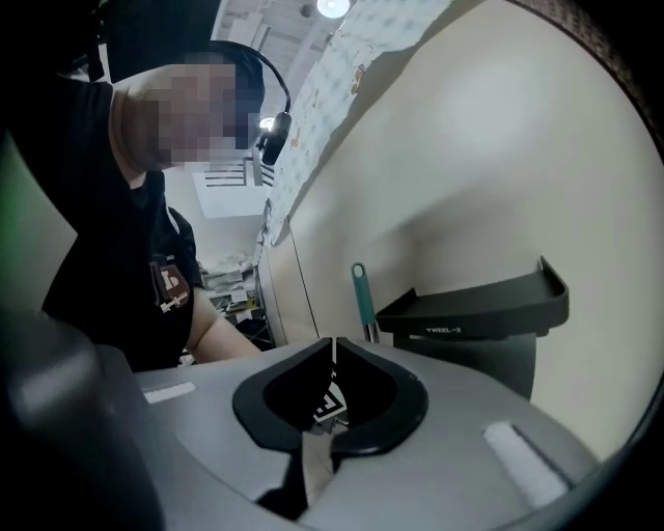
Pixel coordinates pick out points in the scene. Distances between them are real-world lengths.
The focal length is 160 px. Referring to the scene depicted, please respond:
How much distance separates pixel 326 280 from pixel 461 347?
40.0 cm

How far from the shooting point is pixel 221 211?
212.7 cm

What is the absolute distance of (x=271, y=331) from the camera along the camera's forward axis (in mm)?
2000

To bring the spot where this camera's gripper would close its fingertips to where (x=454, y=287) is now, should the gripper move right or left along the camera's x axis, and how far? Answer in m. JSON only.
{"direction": "right", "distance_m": 0.165}

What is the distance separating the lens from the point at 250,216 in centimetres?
237.1

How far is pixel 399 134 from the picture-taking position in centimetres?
19.3

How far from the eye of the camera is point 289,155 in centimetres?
54.4

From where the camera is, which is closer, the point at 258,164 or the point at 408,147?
the point at 408,147

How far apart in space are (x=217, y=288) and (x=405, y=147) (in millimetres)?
3498

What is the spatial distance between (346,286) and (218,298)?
3.241 meters

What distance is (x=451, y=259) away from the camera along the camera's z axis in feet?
0.565

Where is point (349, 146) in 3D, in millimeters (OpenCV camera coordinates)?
(35, -251, 293)

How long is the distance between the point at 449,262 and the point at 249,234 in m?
3.229

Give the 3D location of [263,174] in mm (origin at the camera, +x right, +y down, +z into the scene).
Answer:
(-1401, -1763, 2745)

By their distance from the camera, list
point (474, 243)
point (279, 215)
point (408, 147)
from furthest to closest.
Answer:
point (279, 215)
point (408, 147)
point (474, 243)

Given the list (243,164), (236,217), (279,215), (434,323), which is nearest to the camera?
(434,323)

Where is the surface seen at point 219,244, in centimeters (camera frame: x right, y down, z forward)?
(-227.7, -36.9, 273.2)

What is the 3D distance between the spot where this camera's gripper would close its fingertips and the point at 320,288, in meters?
0.416

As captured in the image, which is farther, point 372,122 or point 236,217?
point 236,217

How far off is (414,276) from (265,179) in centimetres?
335.6

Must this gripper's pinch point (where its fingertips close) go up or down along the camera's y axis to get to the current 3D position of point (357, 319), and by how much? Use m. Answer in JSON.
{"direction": "down", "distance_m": 0.087}

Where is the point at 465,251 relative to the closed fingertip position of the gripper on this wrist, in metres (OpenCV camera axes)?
(0.167, -0.067, 0.050)

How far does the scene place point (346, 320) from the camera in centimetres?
41.2

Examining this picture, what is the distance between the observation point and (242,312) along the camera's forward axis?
2.725m

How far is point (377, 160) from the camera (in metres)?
0.243

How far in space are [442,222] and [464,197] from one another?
0.136 feet

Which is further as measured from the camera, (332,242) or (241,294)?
(241,294)
